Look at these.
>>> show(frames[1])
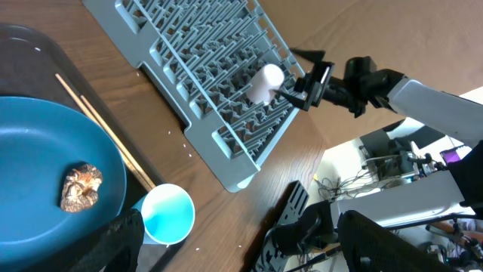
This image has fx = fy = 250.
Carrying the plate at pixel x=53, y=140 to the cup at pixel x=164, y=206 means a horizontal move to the right in the frame.
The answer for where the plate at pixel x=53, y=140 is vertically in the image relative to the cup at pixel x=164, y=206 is up.
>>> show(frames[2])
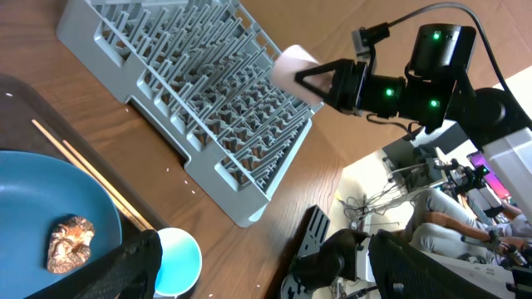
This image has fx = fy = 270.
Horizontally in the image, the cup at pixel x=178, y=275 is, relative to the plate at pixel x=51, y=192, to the right.
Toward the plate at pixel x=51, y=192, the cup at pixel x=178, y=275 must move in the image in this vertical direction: up.
